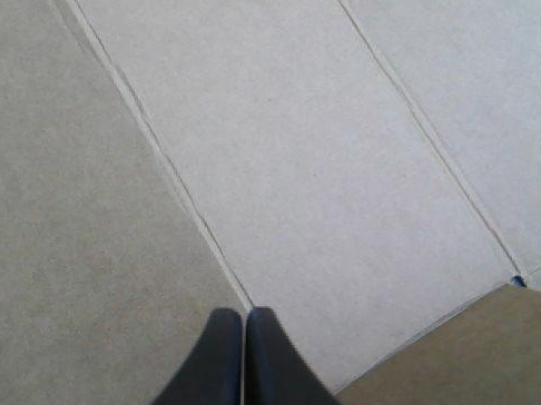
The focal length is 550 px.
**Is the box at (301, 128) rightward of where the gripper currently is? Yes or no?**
yes

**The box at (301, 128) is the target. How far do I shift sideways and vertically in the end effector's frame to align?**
Right: 2.6 cm, up: 2.1 cm.

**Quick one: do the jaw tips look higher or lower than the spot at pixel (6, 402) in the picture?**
Higher.

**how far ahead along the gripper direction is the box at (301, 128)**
Approximately 12.3 cm.

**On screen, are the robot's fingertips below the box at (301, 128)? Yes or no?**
Yes.

